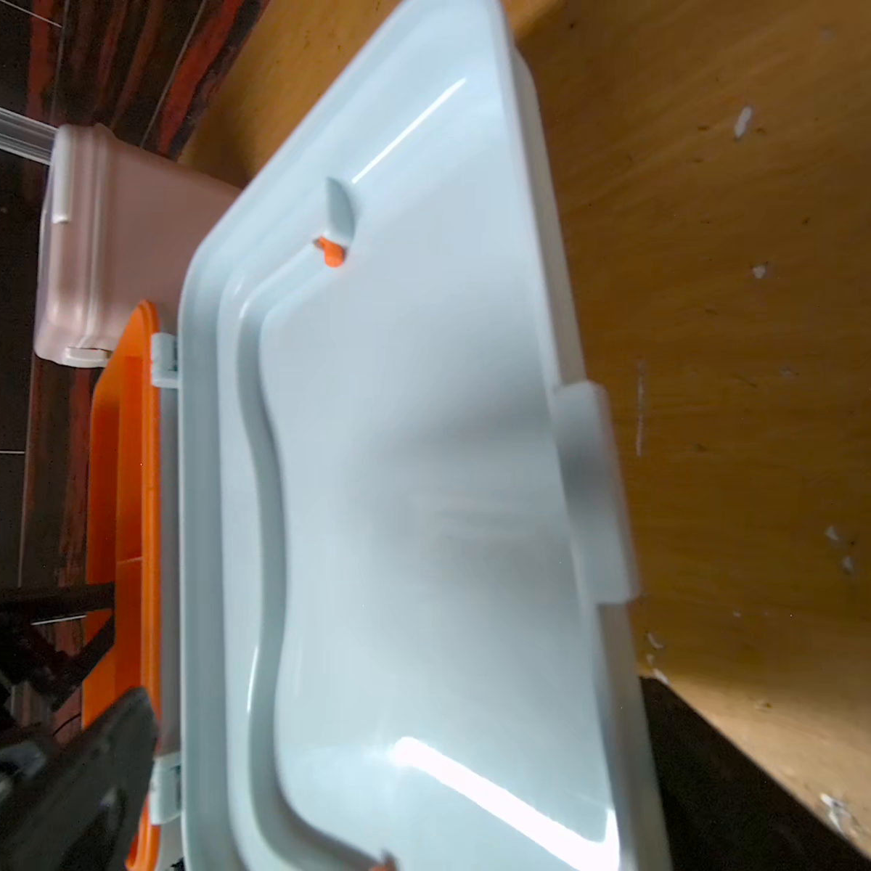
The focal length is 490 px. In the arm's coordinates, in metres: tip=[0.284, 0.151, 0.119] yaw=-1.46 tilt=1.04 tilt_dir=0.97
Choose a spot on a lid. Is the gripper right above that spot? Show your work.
Lid: at (413, 709)
Spot straight below the gripper: (646, 626)
Offset right in the image: about -0.030 m
Offset up in the image: about -0.016 m
Image right, in the arm's axes = (cos(yaw), sin(yaw)) = (cos(-1.46), sin(-1.46)) = (0.111, -0.994)
Image up, in the arm's axes = (-sin(yaw), cos(yaw)) = (0.994, 0.111)
Move = offset right * image right + offset up * image up = -0.030 * (0.111, -0.994) + (-0.016) * (0.994, 0.111) = (-0.019, 0.028) m
New position = tip + move = (0.284, 0.151) + (-0.019, 0.028) = (0.265, 0.179) m
Length of the move = sqrt((-0.019)^2 + 0.028^2) = 0.034 m
Lined up (within 0.02 m)? 0.034 >= 0.02, so no
